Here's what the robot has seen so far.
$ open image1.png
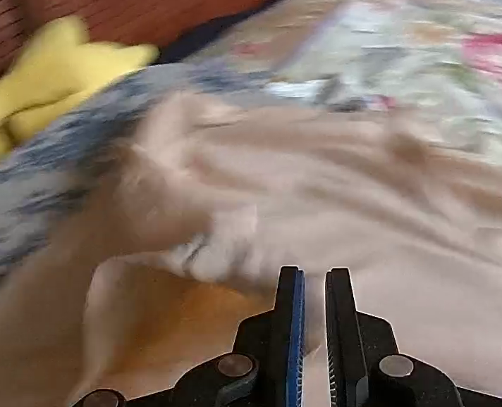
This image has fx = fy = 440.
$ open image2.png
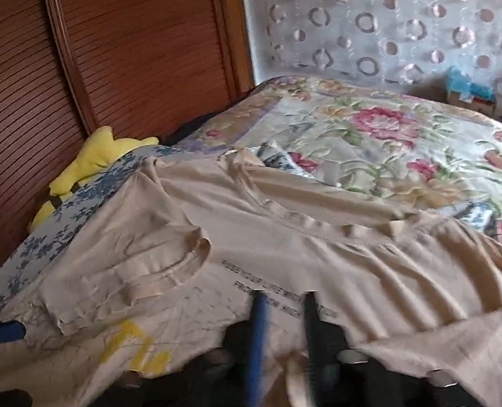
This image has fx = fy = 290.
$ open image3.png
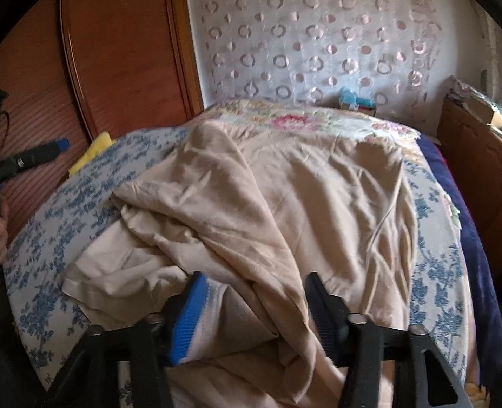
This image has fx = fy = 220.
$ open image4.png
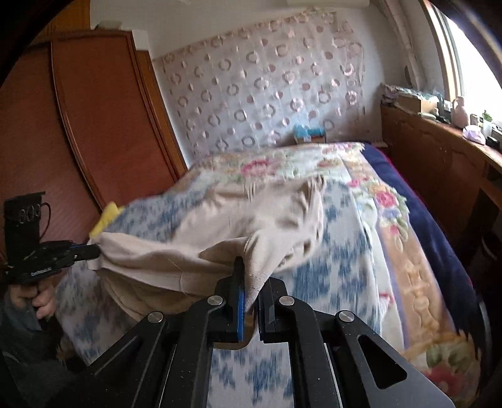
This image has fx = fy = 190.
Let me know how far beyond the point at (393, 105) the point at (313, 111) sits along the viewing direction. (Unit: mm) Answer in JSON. {"result_mm": 515}
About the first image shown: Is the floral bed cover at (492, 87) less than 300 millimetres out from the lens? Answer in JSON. {"result": false}
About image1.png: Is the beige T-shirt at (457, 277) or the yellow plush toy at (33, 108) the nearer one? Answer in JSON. {"result": "beige T-shirt"}
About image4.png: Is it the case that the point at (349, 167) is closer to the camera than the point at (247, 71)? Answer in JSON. {"result": true}
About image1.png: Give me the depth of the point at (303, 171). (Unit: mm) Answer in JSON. {"result_mm": 231}
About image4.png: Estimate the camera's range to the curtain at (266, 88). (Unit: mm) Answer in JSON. {"result_mm": 1726}
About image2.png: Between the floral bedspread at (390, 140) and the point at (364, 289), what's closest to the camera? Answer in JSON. {"result": "point at (364, 289)"}
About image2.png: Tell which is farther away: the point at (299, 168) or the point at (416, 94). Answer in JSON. {"result": "point at (416, 94)"}
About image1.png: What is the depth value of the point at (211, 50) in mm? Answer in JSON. {"result_mm": 772}
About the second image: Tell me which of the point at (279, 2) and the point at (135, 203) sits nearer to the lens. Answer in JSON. {"result": "point at (135, 203)"}
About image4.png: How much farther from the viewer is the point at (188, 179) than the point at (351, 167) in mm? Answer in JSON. {"result_mm": 349}
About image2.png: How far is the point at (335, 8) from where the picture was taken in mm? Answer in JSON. {"result_mm": 1540}
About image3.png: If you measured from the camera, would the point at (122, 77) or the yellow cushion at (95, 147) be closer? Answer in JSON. {"result": "yellow cushion at (95, 147)"}
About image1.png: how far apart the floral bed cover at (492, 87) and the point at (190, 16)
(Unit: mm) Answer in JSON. {"result_mm": 673}
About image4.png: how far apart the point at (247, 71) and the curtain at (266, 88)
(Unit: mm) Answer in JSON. {"result_mm": 275}
